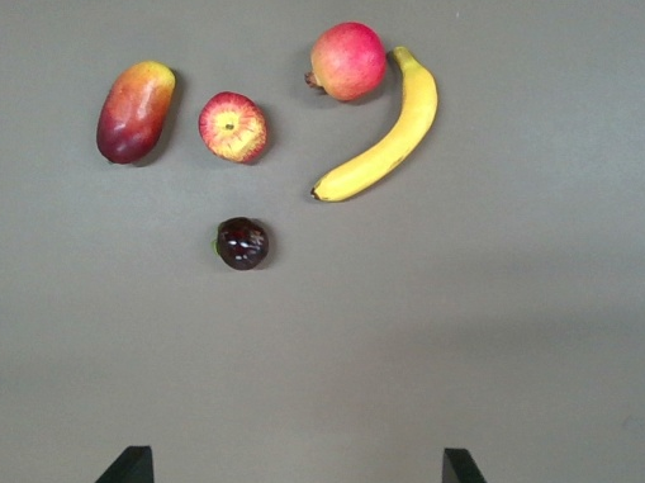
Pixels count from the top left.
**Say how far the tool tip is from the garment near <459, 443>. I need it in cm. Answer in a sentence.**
No garment in view, so I can't say.

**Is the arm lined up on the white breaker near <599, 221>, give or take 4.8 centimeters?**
I'd need a view that shows the white breaker, and this one doesn't.

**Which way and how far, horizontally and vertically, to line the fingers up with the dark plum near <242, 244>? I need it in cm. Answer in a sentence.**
Centering the claw on the dark plum near <242, 244> means moving it 8.6 centimeters to the left and 7.7 centimeters up.

